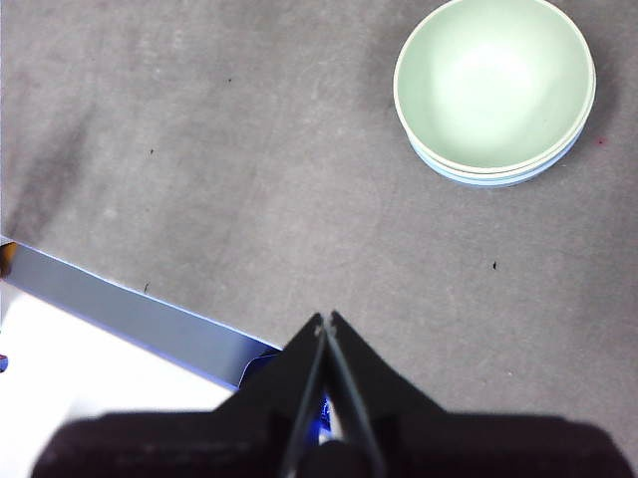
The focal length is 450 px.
**Question:** Looking at this photo, what's the depth of point (340, 108)? Answer in cm.
**Answer:** approximately 45.5 cm

**Question:** Where along the depth axis is point (570, 70), counting from the camera? Answer in cm.
**Answer:** approximately 35.5 cm

**Question:** Say the depth of point (314, 46). Answer in cm.
**Answer:** approximately 48.1 cm

**Question:** If you measured from the camera, how much farther would point (74, 193) be than point (419, 156)? Answer in cm.
**Answer:** approximately 12.3 cm

**Question:** When you look at this picture and think about how far things are from the camera, which would you say is nearer, point (95, 60) or point (399, 402)?
**Answer:** point (399, 402)

**Question:** How far are point (419, 156) and point (340, 108) from each other? Answer in cm.
**Answer:** approximately 9.9 cm

